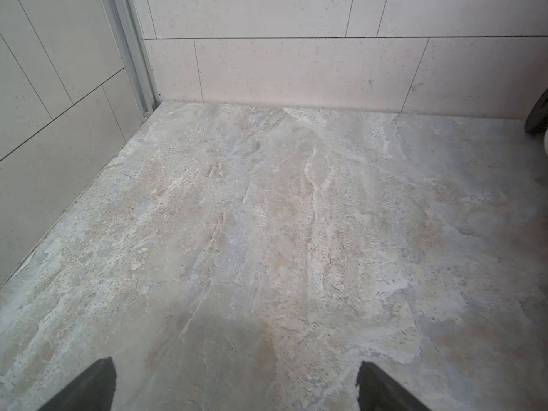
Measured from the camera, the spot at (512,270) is 22.0 centimeters away.
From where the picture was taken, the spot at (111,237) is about 22.5 centimeters away.
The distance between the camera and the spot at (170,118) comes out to 37.9 centimeters.
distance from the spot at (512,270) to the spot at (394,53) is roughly 27.9 centimeters
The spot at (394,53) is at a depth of 37.6 centimeters.
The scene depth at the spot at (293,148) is 32.4 centimeters.
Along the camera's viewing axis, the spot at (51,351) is 15.5 centimeters out.
